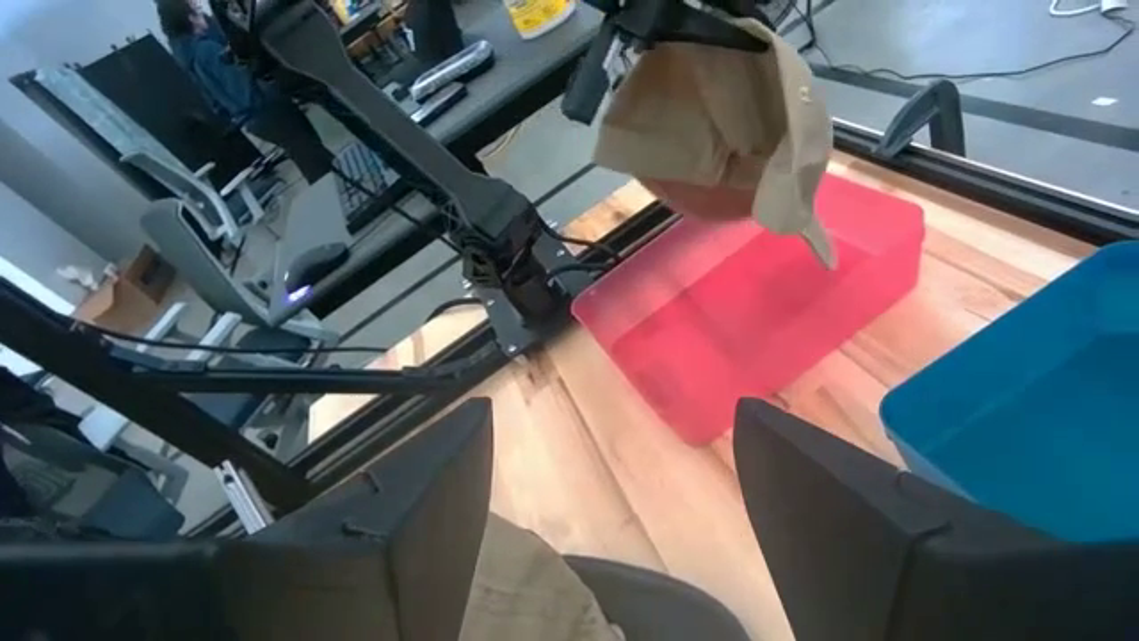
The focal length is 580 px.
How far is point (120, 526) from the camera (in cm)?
156.5
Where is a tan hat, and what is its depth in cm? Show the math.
Position in the image: (718, 121)
Edges: (710, 217), (775, 36)
Apparent size = sqrt((775 - 710)^2 + (217 - 36)^2) = 192 px
Actual size: about 12.5 cm
Distance = focal length * actual size / apparent size = 580 * 12.5 / 192 = 37.8 cm
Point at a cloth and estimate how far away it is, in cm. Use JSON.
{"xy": [531, 602], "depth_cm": 27.7}
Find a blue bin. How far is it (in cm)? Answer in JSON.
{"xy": [1009, 419], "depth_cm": 36.4}
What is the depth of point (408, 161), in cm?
53.8
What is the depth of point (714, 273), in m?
0.595
